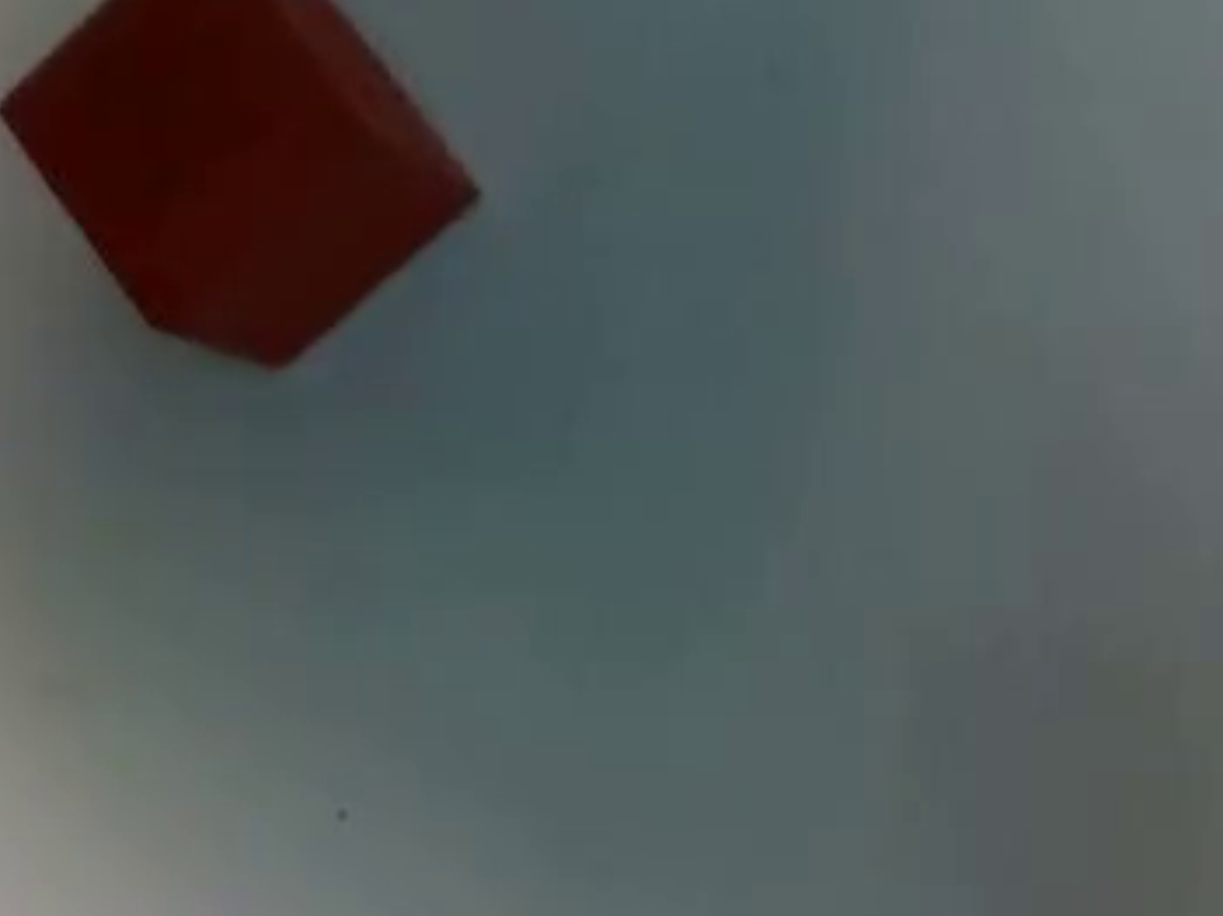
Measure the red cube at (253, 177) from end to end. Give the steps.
Real size: about 6.6 cm
Edges: (104, 6), (360, 300)
Apparent size = sqrt((360 - 104)^2 + (300 - 6)^2) = 390 px
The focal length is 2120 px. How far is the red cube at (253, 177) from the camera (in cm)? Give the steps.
Distance = focal length * real size / apparent size = 2120 * 6.6 / 390 = 35.9 cm
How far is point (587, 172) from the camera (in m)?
0.375
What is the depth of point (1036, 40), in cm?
34.9
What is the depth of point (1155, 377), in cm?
33.8
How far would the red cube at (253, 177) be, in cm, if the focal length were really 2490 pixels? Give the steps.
Distance = focal length * real size / apparent size = 2490 * 6.6 / 390 = 42.1 cm
